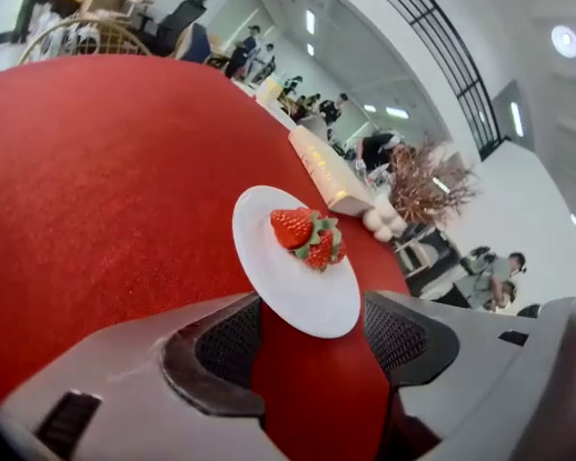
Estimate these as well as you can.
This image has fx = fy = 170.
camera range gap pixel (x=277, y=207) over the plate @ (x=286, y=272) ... 1.8 inches
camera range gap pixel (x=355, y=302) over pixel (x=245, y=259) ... 1.5 inches
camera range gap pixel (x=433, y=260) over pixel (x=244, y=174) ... 59.9 inches
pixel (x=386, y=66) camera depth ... 71.1 inches
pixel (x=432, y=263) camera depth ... 66.3 inches
